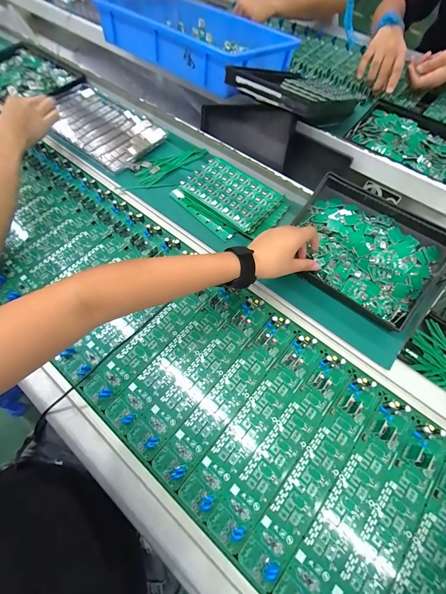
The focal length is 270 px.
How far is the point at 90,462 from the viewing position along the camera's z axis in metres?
0.340

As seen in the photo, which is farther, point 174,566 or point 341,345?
point 341,345

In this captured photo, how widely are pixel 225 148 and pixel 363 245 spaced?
0.331 m

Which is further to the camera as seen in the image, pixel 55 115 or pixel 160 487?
pixel 55 115

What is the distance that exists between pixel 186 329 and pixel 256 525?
0.871ft

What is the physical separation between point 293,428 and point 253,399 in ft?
0.209

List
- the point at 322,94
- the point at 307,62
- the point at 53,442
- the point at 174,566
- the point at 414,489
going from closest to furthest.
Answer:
the point at 174,566 → the point at 414,489 → the point at 53,442 → the point at 322,94 → the point at 307,62

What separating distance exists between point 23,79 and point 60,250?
56.2cm

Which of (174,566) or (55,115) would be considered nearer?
(174,566)

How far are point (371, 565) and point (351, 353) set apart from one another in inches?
9.56

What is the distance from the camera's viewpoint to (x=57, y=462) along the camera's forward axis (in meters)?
0.430

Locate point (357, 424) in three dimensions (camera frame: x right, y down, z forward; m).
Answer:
(0.183, 0.175, 0.368)

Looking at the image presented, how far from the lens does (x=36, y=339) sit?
249 mm

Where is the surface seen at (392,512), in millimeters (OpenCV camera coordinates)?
(205, 262, 326)

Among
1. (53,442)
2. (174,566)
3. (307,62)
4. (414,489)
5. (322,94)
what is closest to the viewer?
(174,566)

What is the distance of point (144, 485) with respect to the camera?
1.091 ft

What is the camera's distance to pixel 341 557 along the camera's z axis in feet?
1.012

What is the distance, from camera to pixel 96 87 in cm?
70.4

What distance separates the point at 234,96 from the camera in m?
0.584

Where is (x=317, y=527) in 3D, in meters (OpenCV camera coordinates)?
(0.112, 0.276, 0.320)

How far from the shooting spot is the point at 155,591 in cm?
38.1

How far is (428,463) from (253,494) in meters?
0.223

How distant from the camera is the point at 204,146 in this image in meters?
0.581
